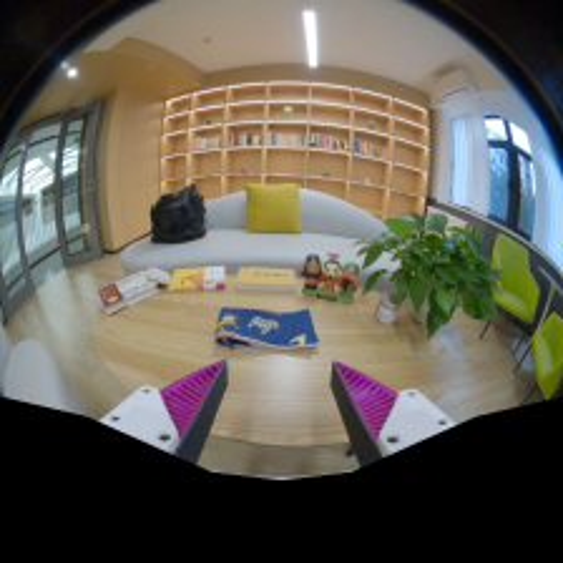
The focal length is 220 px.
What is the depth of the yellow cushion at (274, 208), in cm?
159.3
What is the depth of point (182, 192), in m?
1.227
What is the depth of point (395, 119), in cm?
200.8
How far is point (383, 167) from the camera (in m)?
2.584
